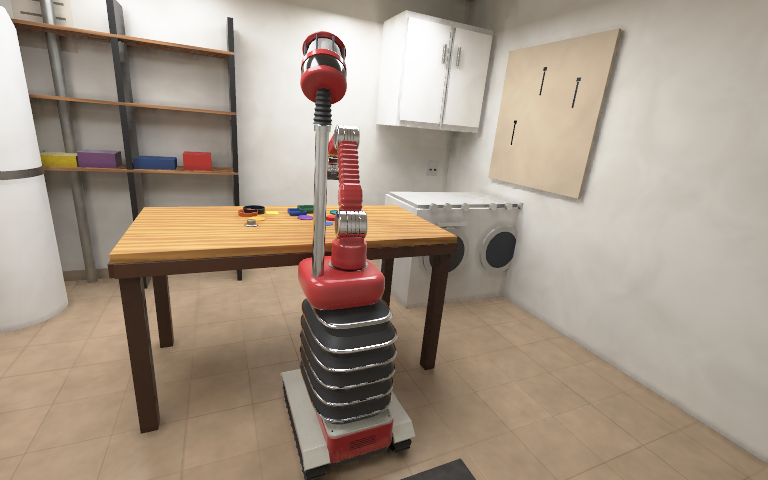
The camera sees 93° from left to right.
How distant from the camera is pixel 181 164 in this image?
121.54 inches

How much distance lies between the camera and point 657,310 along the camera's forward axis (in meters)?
2.223

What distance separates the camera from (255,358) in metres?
2.252

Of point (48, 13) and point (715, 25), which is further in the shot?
point (48, 13)

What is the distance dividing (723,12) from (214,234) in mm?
2792

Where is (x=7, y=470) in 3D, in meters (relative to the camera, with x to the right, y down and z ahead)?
(-1.500, 0.919, 1.451)

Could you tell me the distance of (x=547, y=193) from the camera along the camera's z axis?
2.925 metres

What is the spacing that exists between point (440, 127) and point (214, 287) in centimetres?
247.8

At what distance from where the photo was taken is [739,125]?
1835 millimetres

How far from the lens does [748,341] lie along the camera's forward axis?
1.843m

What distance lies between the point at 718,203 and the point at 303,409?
2367mm

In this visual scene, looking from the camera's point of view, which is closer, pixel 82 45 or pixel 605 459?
pixel 605 459

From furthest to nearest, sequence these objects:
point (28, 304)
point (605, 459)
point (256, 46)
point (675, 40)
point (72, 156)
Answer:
point (256, 46) > point (72, 156) > point (28, 304) > point (675, 40) > point (605, 459)

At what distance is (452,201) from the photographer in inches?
120.76

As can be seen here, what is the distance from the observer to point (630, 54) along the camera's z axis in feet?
7.534

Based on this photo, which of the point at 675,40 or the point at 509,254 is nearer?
the point at 675,40

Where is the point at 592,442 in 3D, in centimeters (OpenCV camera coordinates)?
(105.2, 102.2, 183.8)

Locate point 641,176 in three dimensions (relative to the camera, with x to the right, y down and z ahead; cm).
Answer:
(160.6, -39.6, 227.1)

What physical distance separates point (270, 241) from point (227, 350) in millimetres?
1038

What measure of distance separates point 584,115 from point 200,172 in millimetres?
2907

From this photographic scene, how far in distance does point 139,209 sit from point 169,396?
163.8cm

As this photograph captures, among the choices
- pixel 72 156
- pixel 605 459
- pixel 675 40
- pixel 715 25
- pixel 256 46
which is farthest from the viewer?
pixel 256 46

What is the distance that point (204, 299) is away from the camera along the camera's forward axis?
290.5 cm
